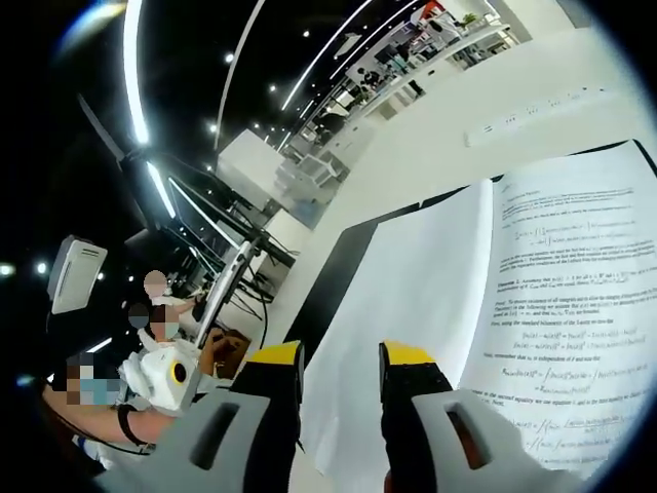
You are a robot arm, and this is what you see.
**Between the spot at pixel <386, 148> and the spot at pixel <290, 122>, which is further from where the shot was taken?**
The spot at pixel <290, 122> is further away.

**How far does the camera sit from the spot at pixel <308, 86>? (in metres)**
Roughly 3.946 meters from the viewpoint.

**Given the spot at pixel <475, 351> and the spot at pixel <309, 273>, return the one closer to the camera.**
That's the spot at pixel <475, 351>.

**Depth to the spot at pixel <323, 199>, please. (in metres)**
3.571 meters or so.

**What is the depth value of the spot at pixel <391, 237>? (in metres)**
0.290 meters or so.

**how far apart the spot at pixel <475, 351> and the spot at pixel <309, 273>
(in metres)**
Around 0.375 meters, point to point.

